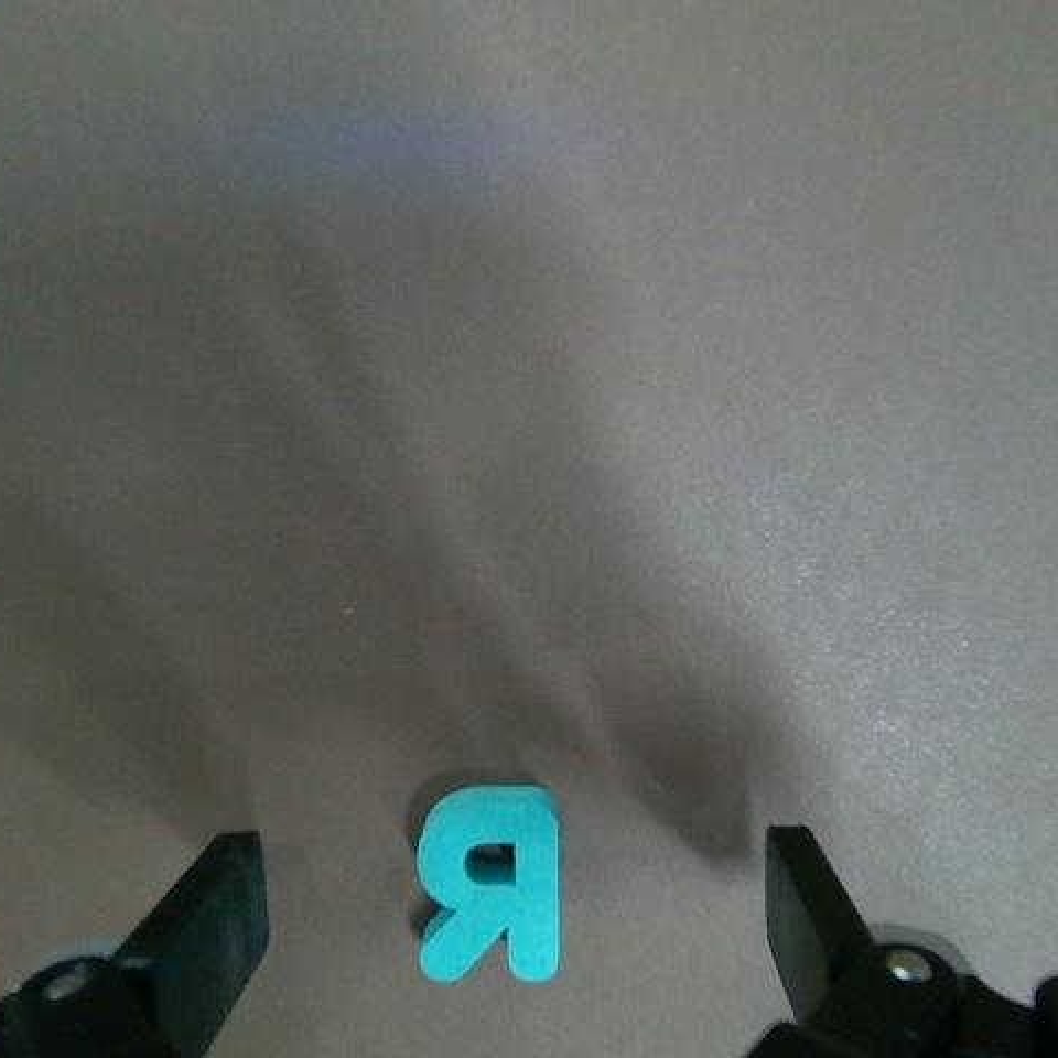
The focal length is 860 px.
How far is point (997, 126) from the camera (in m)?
0.145
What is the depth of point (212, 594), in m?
0.153
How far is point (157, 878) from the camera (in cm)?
15.8
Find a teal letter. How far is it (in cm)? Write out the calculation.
Position in the image: (492, 902)
Edges: (488, 787), (488, 948)
Size in pixels = 948 - 787 = 161 px
True size ≈ 2.9 cm
Distance from the camera = focal length × true size / size in pixels = 860 × 2.9 / 161 = 15.5 cm
